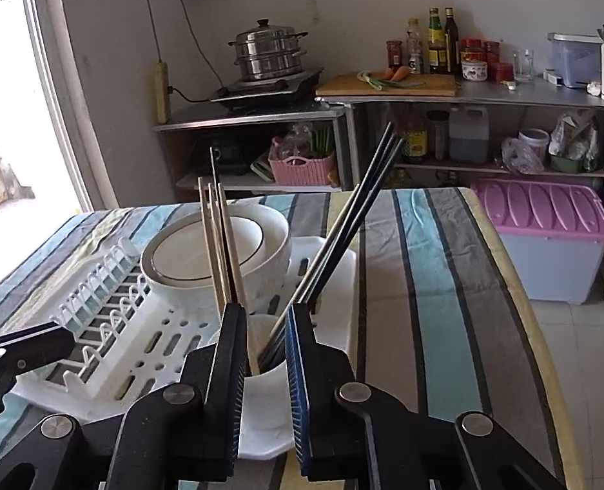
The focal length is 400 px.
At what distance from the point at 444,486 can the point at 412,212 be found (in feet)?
1.649

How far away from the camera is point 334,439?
2.87 inches

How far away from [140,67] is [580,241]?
1.641 meters

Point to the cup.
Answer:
(265, 339)

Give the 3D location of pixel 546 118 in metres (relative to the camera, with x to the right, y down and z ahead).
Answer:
(0.994, -0.479, 1.309)

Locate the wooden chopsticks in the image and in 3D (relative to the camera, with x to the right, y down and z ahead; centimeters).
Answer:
[217,243], at (-6.5, -0.1, 30.4)

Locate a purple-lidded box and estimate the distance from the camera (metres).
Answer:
(549, 236), 1.087 metres

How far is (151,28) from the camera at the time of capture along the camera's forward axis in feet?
4.175

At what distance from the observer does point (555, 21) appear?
1.107 m

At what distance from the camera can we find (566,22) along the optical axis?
108.8 cm

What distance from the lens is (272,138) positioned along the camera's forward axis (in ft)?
4.944

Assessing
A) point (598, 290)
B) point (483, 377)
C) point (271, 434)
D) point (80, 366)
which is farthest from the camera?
point (598, 290)

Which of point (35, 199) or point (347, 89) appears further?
point (35, 199)

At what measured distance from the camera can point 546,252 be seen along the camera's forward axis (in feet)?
3.682

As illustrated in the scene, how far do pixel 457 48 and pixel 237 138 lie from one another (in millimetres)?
928

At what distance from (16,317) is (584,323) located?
5.110 ft

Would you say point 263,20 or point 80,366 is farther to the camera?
point 263,20

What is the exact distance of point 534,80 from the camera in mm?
1158

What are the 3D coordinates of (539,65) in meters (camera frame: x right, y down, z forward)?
(0.938, -0.661, 1.219)

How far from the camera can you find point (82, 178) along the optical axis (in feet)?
4.022
